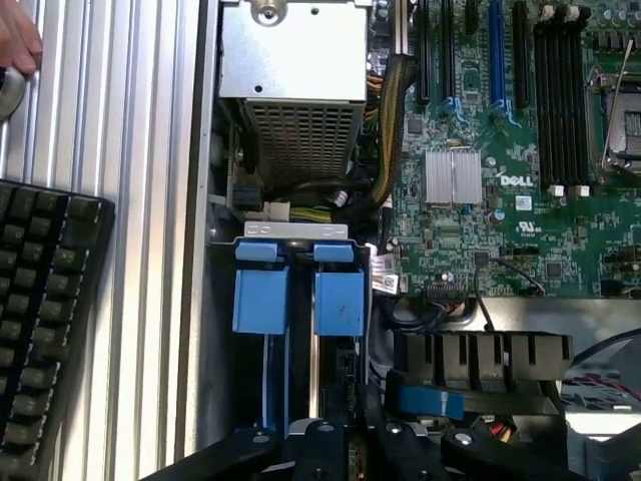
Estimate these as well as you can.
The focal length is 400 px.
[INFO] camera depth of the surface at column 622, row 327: 318 mm.
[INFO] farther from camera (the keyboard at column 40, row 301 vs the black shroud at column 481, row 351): The keyboard.
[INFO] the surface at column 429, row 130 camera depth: 317 mm.
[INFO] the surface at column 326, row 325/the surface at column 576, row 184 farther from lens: The surface at column 576, row 184.
